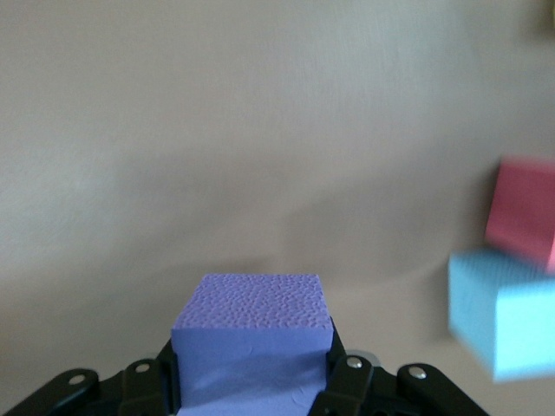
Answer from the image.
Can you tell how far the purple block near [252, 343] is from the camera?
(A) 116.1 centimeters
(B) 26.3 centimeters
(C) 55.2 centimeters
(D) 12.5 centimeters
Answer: D
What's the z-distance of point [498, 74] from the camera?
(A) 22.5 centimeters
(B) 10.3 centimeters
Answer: A
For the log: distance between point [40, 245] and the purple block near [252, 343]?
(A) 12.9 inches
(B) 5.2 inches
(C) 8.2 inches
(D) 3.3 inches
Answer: C
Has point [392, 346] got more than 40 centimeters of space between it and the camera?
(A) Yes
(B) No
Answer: B
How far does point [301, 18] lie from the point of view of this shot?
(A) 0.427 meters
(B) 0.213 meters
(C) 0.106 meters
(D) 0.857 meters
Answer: B
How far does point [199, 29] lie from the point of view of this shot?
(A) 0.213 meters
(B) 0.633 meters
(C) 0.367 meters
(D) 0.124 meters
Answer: A
